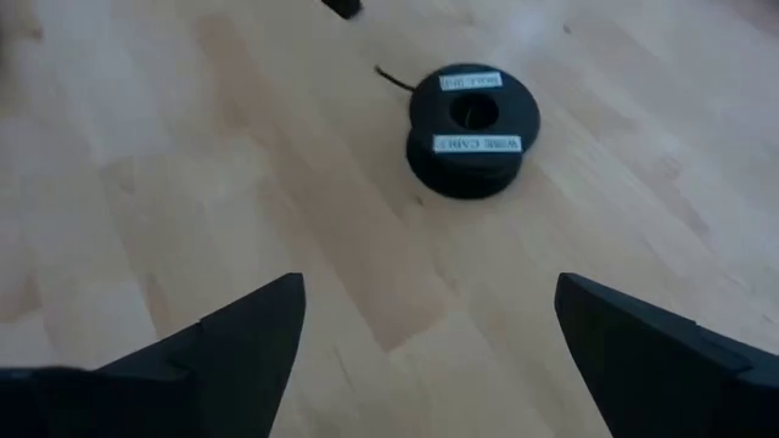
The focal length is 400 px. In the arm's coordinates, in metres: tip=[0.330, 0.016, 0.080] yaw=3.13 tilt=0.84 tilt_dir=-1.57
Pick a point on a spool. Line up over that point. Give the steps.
Spool: at (474, 130)
Spot straight below the gripper: (418, 344)
Gap right in the picture ≈ 0.029 m
Gap up in the picture ≈ 0.097 m
Picture right, in the arm's axes = (cos(yaw), sin(yaw)) = (cos(3.13), sin(3.13)) = (-1.000, 0.012)
Picture up, in the arm's axes = (-sin(yaw), cos(yaw)) = (-0.012, -1.000)
Move = gap right × picture right + gap up × picture up = 0.029 × (-1.000, 0.012) + 0.097 × (-0.012, -1.000) = (-0.030, -0.097) m
New position = tip + move = (0.330, 0.016) + (-0.030, -0.097) = (0.300, -0.081) m
Length of the move = √((-0.030)² + (-0.097)²) = 0.102 m
Lined up already (within 0.02 m)? 0.102 ≥ 0.02, so no
